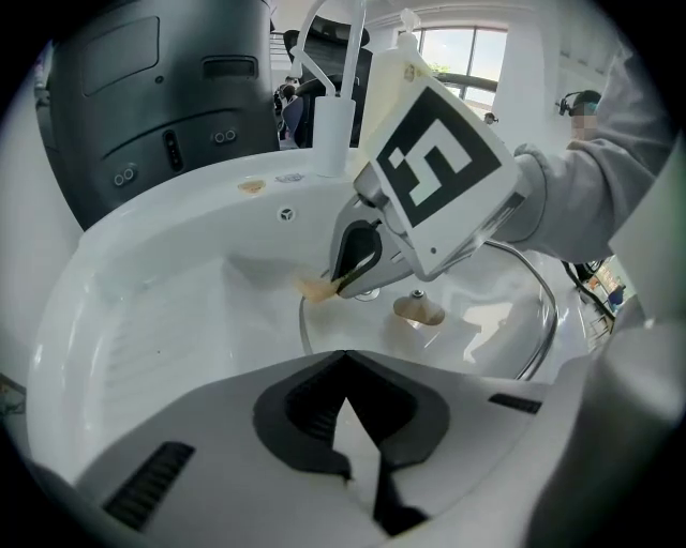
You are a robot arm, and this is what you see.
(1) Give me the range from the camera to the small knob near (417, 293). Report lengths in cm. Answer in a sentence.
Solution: In camera coordinates, the small knob near (417, 293) has a depth of 20.5 cm.
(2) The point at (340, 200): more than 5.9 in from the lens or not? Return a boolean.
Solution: True
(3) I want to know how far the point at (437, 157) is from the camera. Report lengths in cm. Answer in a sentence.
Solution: From the lens, the point at (437, 157) is about 5.5 cm away.
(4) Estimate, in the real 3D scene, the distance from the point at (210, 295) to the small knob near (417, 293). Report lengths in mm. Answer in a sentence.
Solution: The actual distance between the point at (210, 295) and the small knob near (417, 293) is close to 242 mm.
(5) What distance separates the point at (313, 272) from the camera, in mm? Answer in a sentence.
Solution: Relative to the camera, the point at (313, 272) sits at a depth of 284 mm.
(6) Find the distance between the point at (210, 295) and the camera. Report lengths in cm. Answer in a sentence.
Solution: From where the picture was taken, the point at (210, 295) is about 13.4 cm away.
